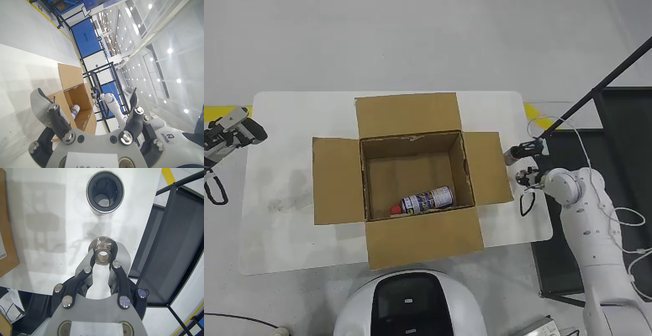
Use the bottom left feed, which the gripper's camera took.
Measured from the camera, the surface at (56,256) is 20 cm away.
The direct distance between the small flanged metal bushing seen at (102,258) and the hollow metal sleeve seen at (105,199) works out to 12 cm.
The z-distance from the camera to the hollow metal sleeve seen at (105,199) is 16 cm.
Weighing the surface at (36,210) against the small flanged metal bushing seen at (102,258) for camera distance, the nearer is the small flanged metal bushing seen at (102,258).
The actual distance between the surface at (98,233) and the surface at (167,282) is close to 68 cm.
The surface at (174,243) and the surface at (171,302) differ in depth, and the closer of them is the surface at (174,243).
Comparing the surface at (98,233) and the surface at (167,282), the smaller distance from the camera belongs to the surface at (98,233).
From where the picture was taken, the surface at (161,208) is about 69 cm away.
